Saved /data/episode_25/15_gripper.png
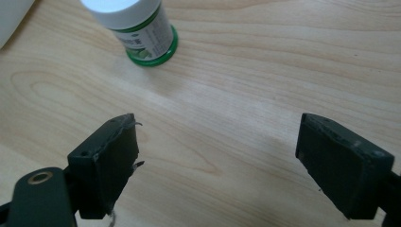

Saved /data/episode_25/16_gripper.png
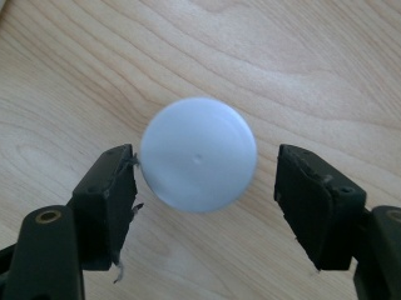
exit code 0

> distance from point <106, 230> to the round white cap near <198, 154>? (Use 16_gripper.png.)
37 mm.
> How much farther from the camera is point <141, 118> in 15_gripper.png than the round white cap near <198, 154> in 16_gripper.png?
45 mm.
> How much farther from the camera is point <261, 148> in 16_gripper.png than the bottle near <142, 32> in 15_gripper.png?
33 mm.
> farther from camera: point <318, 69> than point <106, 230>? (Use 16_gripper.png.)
Yes.
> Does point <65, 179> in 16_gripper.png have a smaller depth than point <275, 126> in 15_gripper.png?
No.
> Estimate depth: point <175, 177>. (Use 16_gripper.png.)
91 mm.
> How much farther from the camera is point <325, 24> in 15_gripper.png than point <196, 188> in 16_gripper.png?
34 mm.
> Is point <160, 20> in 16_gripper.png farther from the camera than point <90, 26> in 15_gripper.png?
No.
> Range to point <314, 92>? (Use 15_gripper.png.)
127 mm.
